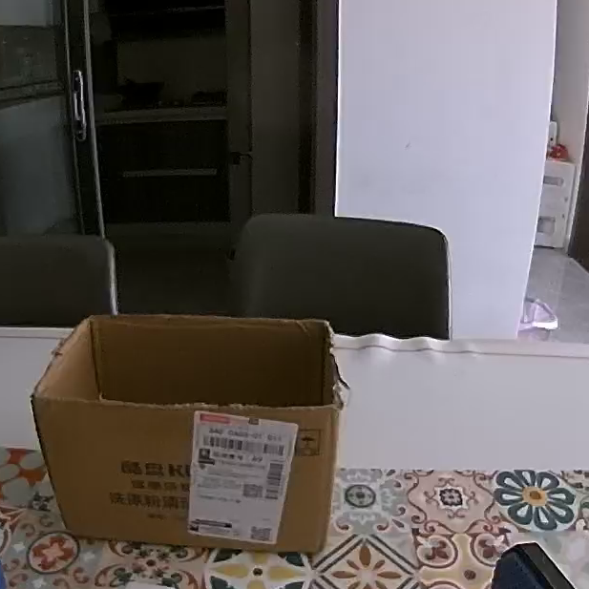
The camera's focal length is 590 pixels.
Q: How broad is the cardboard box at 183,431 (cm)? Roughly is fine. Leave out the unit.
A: 23
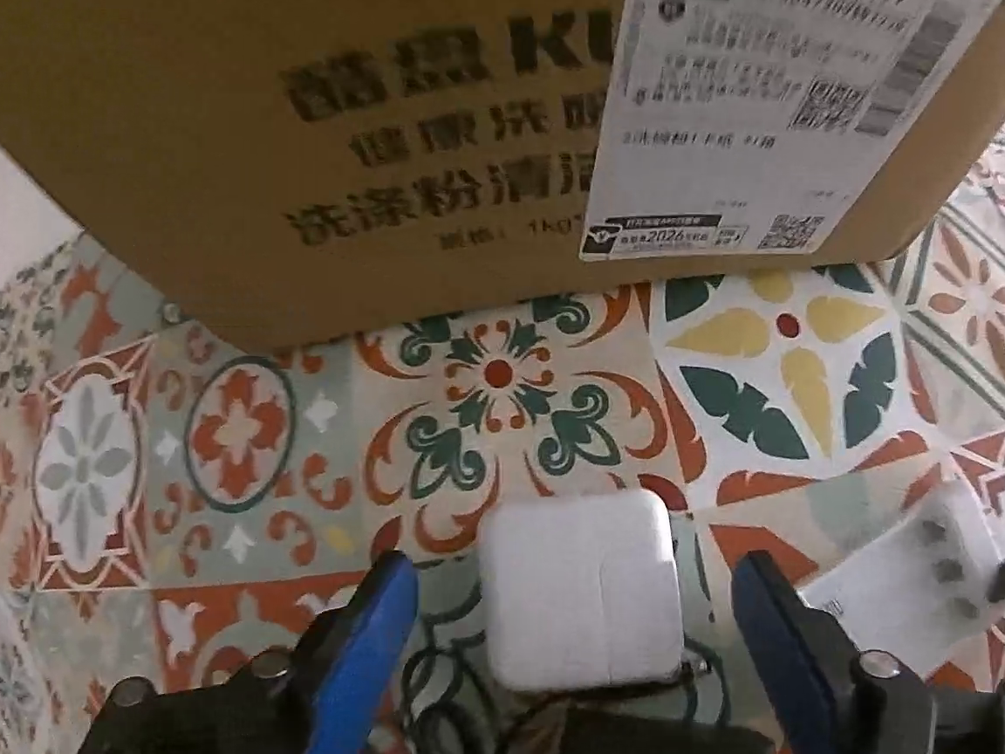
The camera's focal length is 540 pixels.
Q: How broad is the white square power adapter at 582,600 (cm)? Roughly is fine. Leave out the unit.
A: 4
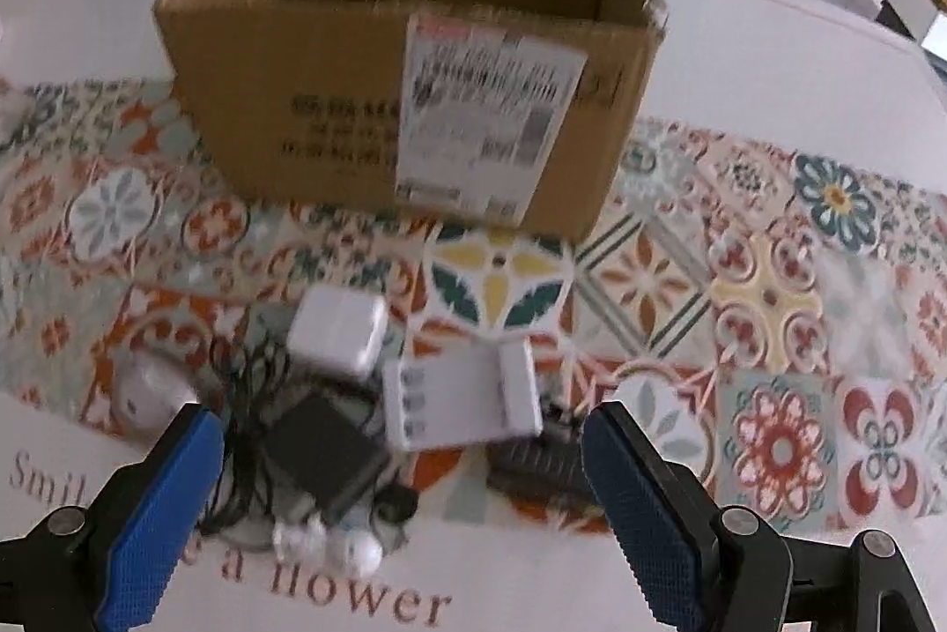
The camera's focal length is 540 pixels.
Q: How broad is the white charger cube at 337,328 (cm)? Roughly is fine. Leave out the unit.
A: 5
